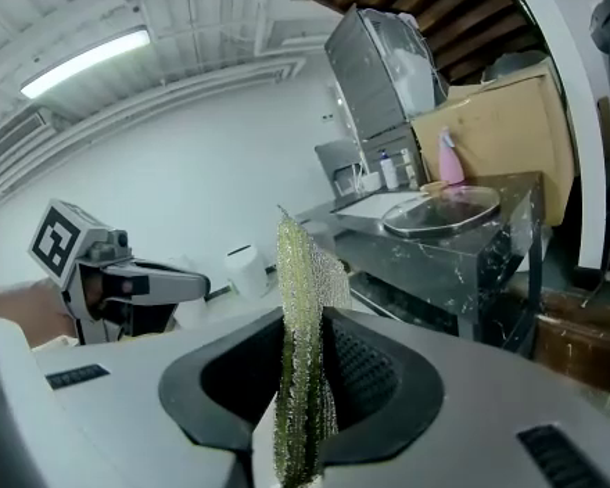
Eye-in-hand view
does the camera sit more than 0.7 m from the lid located at (438, 210)
(Y/N) N
For this image, is the spot at pixel (186, 161) less than 1 m away from the camera? (Y/N) N
From the camera's point of view, is the spot at pixel (276, 171) or the spot at pixel (431, 32) farther away? spot at pixel (276, 171)
